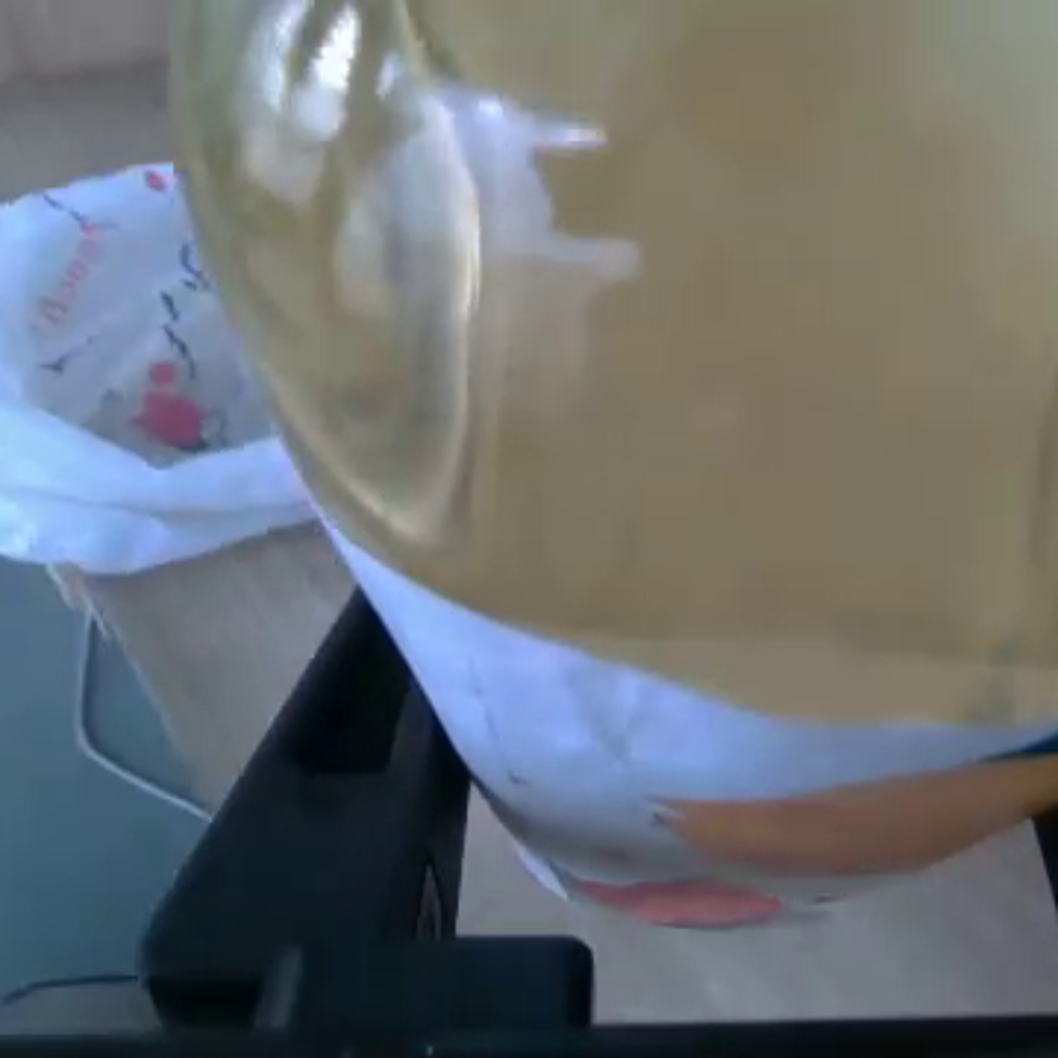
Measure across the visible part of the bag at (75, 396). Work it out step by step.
True size ≈ 18.0 cm
Edge pixels: (6, 204), (138, 569)
Size in the image = √((138 - 6)² + (569 - 204)²) = 388 px
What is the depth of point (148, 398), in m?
0.552
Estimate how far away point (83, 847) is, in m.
1.081
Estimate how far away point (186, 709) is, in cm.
43.1
